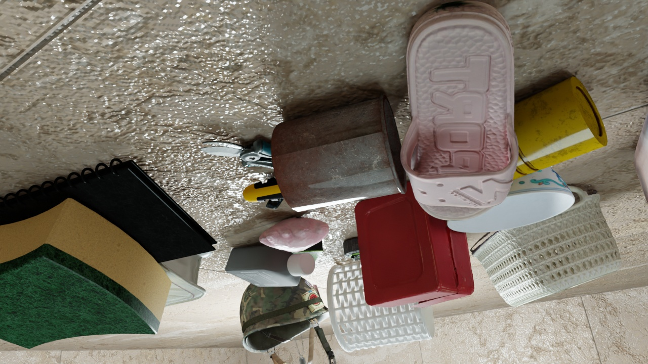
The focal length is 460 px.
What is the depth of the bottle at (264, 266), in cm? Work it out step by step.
Opposite edges: (228, 257), (312, 272)
Real size ≈ 14.6 cm
Apparent size = √((312 − 228)² + (272 − 257)²) = 85 px
Distance = focal length × real size / apparent size = 460 × 14.6 / 85 = 79.0 cm
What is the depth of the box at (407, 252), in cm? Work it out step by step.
Opposite edges: (408, 183), (408, 302)
Real size ≈ 16.4 cm
Apparent size = 302 − 183 = 119 px
Distance = focal length × real size / apparent size = 460 × 16.4 / 119 = 63.4 cm
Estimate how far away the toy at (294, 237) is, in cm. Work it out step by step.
Opposite edges: (259, 237), (328, 233)
Real size ≈ 10.5 cm
Apparent size = √((328 − 259)² + (237 − 233)²) = 69 px
Distance = focal length × real size / apparent size = 460 × 10.5 / 69 = 70.0 cm
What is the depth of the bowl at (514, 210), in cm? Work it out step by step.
Opposite edges: (450, 229), (568, 185)
Real size ≈ 15.3 cm
Apparent size = √((568 − 450)² + (229 − 185)²) = 126 px
Distance = focal length × real size / apparent size = 460 × 15.3 / 126 = 55.9 cm
